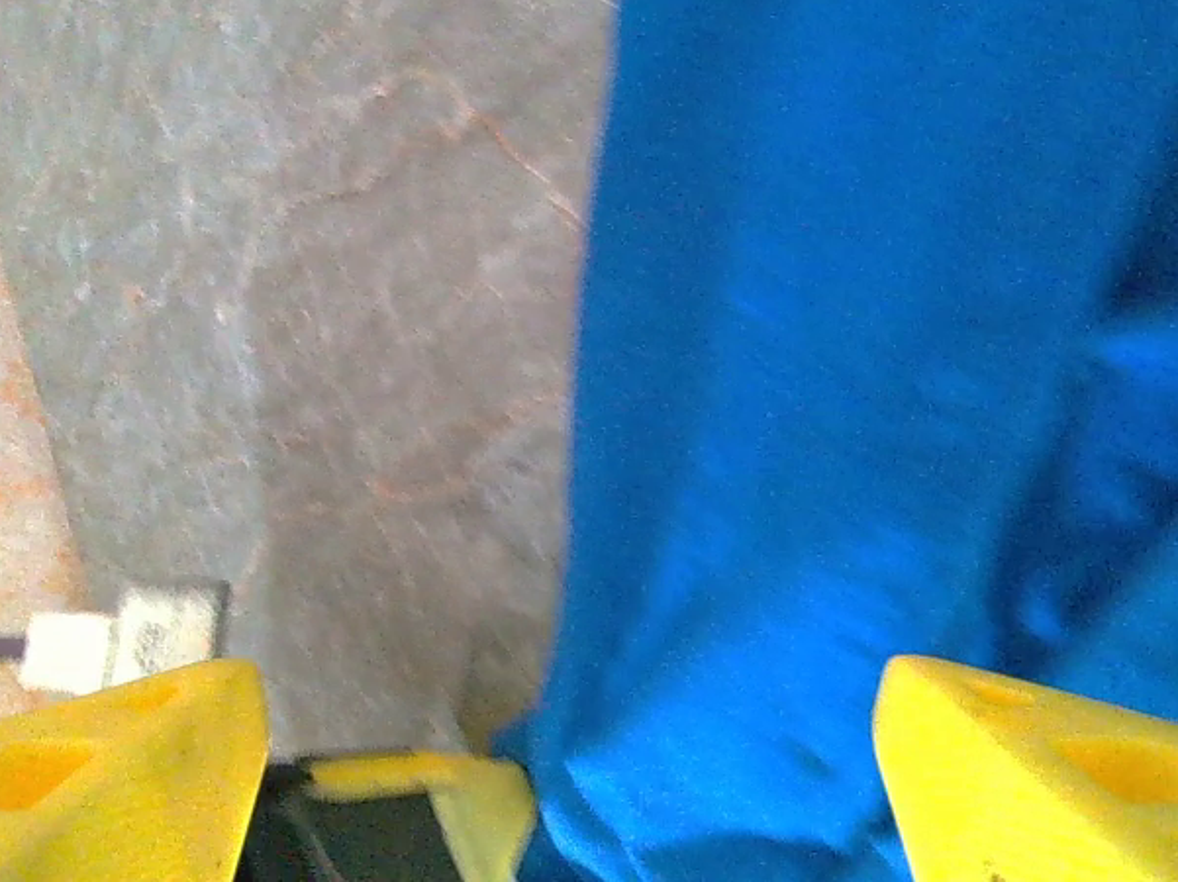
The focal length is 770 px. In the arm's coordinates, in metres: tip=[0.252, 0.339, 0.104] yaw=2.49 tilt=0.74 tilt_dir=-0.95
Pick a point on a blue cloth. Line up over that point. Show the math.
Blue cloth: at (883, 367)
Going straight down, the gripper lands at: (831, 506)
Error right in the picture ≈ 0.007 m
Error up in the picture ≈ 0.029 m
Picture right, in the arm's axes = (cos(yaw), sin(yaw)) = (cos(2.49), sin(2.49)) = (-0.795, 0.606)
Picture up, in the arm's axes = (-sin(yaw), cos(yaw)) = (-0.606, -0.795)
Move = error right × picture right + error up × picture up = 0.007 × (-0.795, 0.606) + 0.029 × (-0.606, -0.795) = (-0.023, -0.019) m
New position = tip + move = (0.252, 0.339) + (-0.023, -0.019) = (0.229, 0.320) m
Distance to move = √((-0.023)² + (-0.019)²) = 0.030 m
Already lined up (within 0.02 m)? 0.030 ≥ 0.02, so no
